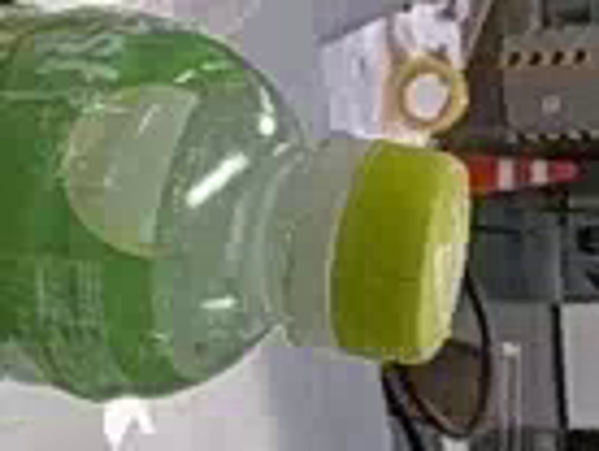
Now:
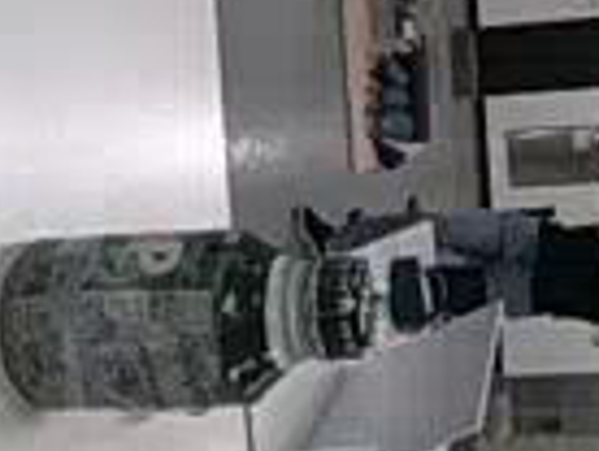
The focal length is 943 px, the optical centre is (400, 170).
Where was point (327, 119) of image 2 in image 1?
out of view
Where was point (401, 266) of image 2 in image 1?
out of view
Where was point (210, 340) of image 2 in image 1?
out of view
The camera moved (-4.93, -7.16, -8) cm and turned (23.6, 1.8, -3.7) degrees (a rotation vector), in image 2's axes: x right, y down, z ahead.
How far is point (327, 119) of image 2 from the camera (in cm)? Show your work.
Match in image 1: out of view, so can't triangulate
Estimated depth ≈ 455.5 cm
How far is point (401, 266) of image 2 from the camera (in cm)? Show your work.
Match in image 1: out of view, so can't triangulate
Estimated depth ≈ 161.1 cm
